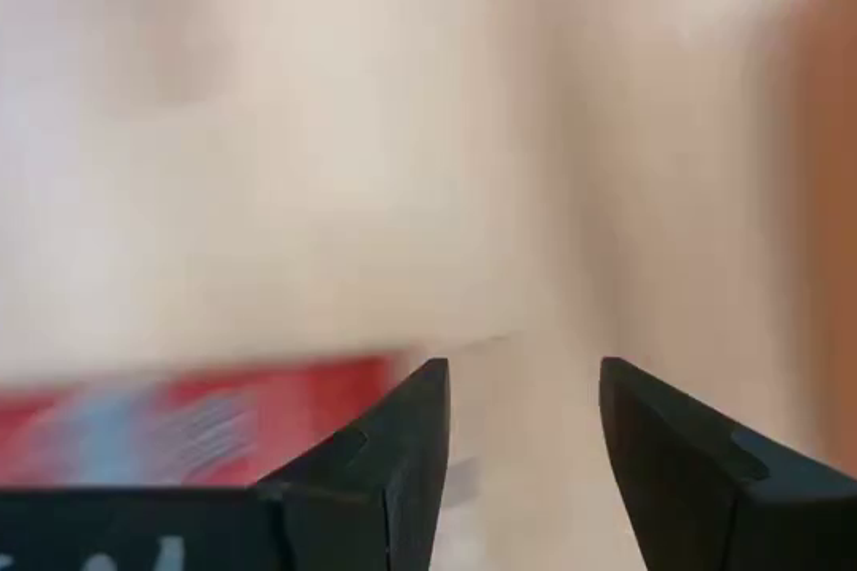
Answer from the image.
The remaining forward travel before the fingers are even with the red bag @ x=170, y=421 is 53 millimetres.
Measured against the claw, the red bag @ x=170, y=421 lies left.
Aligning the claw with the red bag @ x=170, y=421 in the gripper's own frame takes 118 millimetres to the left and 49 millimetres down.
